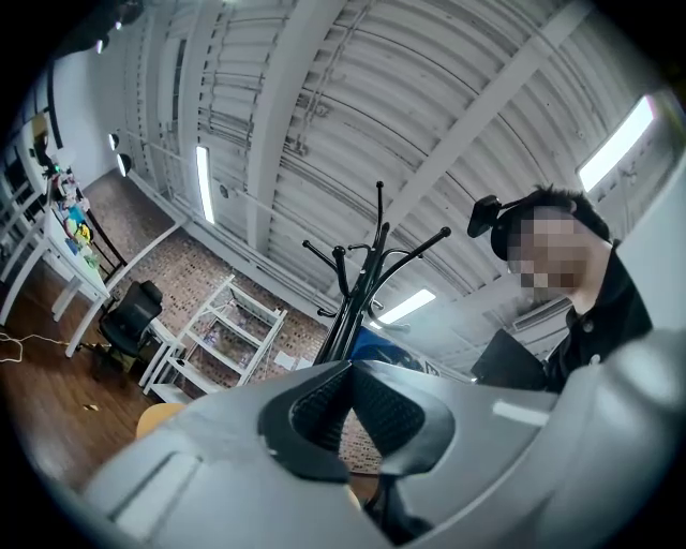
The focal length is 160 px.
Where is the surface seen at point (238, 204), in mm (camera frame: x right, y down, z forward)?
(-1915, -1313, 2299)

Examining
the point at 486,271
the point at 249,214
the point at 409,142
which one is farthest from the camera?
the point at 249,214

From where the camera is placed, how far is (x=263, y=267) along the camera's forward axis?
2.85m

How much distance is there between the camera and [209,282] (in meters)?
2.40

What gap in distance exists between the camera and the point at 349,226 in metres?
2.09

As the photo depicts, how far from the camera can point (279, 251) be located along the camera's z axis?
2974 mm

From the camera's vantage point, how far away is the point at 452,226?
1600mm

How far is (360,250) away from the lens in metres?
2.02

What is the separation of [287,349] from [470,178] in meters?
3.39

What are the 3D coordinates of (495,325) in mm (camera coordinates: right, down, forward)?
(2688, 828, 2336)

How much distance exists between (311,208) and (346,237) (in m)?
0.64

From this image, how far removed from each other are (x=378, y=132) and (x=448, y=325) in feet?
9.22

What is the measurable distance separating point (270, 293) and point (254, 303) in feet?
2.68

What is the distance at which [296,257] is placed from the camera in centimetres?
292.9

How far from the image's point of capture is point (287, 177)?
1.83m

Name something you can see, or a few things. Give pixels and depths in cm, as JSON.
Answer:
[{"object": "coat rack", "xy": [359, 282], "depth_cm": 35.6}]

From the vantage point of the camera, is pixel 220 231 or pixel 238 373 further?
pixel 220 231

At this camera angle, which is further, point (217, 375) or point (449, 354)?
point (449, 354)
